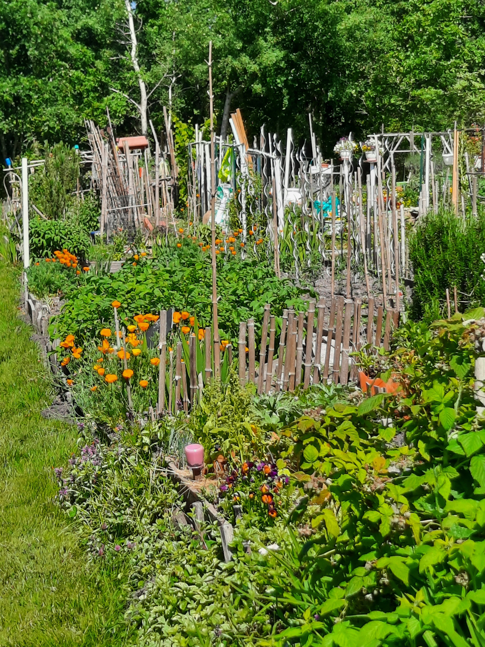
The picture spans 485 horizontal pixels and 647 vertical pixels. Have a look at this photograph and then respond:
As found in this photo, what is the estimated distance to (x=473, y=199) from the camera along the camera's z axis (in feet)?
24.2

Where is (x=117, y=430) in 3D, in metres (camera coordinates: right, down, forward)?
(-0.74, 0.64, 3.58)

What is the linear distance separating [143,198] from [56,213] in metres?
1.51

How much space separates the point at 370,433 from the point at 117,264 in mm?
6270

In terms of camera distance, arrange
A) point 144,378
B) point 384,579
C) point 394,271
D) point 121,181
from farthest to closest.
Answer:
point 121,181, point 394,271, point 144,378, point 384,579

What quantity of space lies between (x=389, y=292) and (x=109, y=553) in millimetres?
4140

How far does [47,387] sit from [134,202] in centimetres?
617

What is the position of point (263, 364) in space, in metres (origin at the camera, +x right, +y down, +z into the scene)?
(0.14, 0.28, 4.02)

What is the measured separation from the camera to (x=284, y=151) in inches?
766

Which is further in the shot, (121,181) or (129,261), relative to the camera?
(121,181)

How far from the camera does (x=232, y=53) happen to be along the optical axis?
19438 millimetres

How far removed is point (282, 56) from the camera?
18.9 metres

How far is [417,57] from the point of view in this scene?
1880cm

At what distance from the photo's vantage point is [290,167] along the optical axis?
10930mm

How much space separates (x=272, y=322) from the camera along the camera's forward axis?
4.00 m

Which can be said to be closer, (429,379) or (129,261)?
(429,379)

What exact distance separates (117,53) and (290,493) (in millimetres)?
24145

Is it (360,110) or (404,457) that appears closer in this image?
(404,457)

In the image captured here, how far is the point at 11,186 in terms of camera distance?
11.8 metres

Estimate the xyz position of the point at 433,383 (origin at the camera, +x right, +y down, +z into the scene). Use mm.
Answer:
(683, 216, 2150)

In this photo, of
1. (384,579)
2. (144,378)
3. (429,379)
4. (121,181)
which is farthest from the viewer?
(121,181)

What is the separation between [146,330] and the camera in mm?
4234

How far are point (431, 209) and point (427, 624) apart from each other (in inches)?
235
